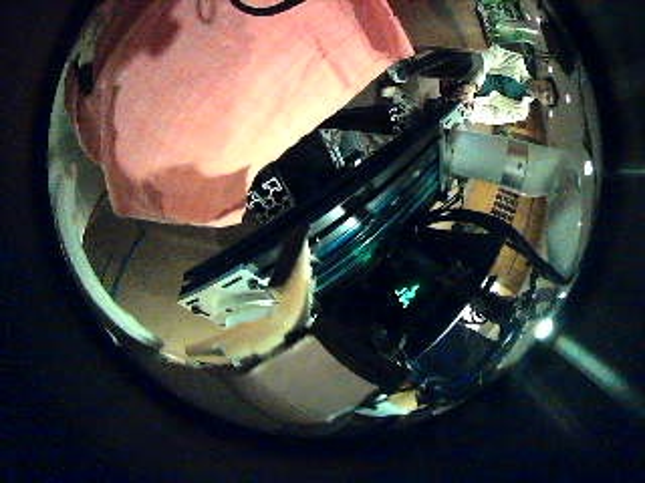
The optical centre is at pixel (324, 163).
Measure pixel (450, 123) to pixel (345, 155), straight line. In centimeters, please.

40.5 cm.

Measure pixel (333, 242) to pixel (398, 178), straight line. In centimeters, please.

11.9 cm.

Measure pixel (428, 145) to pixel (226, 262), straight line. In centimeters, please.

32.4 cm.

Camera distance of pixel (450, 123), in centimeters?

23.2 cm.

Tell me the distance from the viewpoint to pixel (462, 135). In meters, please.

0.226 m.

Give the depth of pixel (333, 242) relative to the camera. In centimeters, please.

17.0 cm.

